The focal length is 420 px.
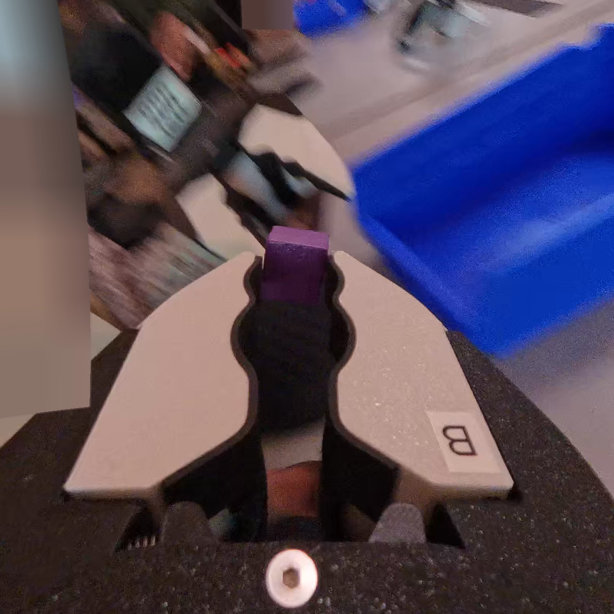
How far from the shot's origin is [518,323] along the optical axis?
0.991 feet

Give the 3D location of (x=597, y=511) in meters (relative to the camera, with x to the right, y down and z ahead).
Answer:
(0.042, 0.029, 0.064)

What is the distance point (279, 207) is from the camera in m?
0.280

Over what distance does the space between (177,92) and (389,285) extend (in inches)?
8.68

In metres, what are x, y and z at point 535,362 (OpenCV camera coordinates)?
(0.162, 0.038, 0.309)

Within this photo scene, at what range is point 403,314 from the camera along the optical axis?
0.100 m

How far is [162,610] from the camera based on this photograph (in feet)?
0.160

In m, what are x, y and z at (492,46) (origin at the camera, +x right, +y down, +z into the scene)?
(0.315, -0.450, 0.712)

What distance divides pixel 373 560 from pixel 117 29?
25.6 cm

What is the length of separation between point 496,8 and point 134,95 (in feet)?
2.969

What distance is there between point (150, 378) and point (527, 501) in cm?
6.7

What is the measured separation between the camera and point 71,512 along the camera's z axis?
61 millimetres

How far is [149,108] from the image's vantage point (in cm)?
24.9

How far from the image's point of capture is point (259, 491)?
304 mm

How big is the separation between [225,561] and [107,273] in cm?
34.8

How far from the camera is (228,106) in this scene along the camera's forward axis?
256mm

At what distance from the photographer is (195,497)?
0.226 ft
